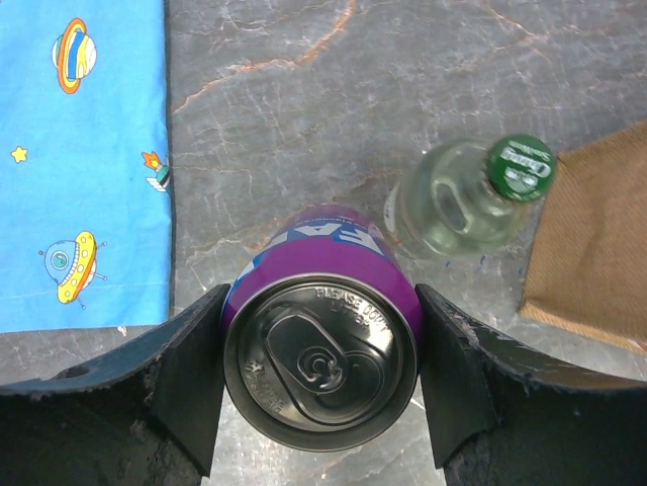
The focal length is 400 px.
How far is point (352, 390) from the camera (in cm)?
10.9
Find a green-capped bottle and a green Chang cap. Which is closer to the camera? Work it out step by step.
Green-capped bottle: pixel (466, 197), depth ≈ 17.5 cm
Green Chang cap: pixel (522, 166), depth ≈ 14.8 cm
Compare the depths: 14.8 < 17.5
Closer: green Chang cap
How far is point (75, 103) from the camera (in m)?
0.30
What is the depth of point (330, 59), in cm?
32.4
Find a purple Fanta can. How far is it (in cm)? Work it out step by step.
Location: (321, 314)
Opposite edges: (226, 331), (422, 324)
Apparent size = √((422 − 226)² + (331 − 324)²) = 196 px
Physical size ≈ 5.6 cm
Distance = focal length × physical size / apparent size = 400 × 5.6 / 196 = 11.4 cm
